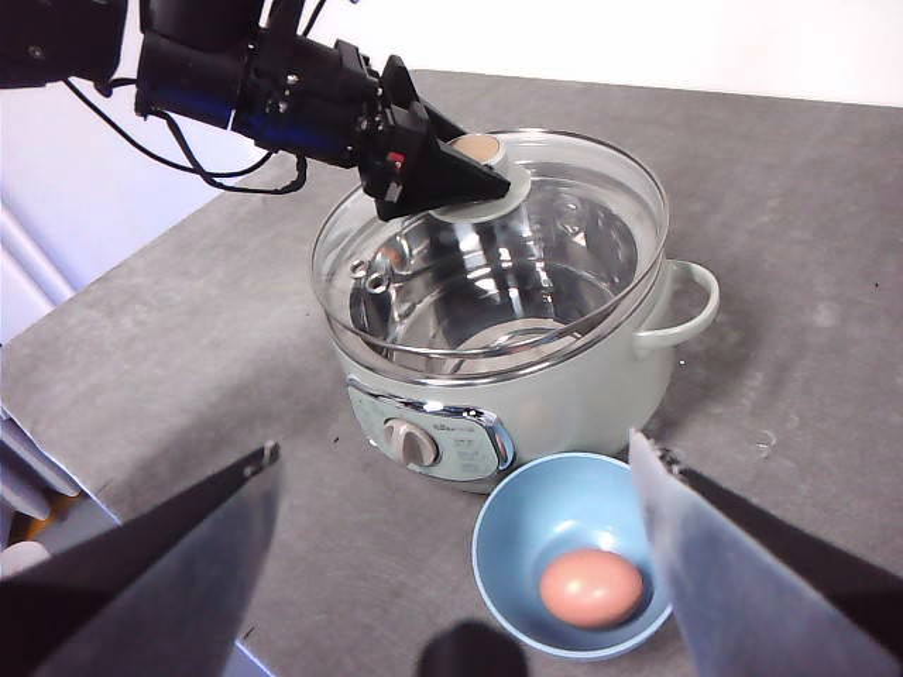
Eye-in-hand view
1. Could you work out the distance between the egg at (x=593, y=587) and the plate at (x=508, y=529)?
About 6.4 cm
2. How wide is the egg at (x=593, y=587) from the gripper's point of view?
About 5.9 cm
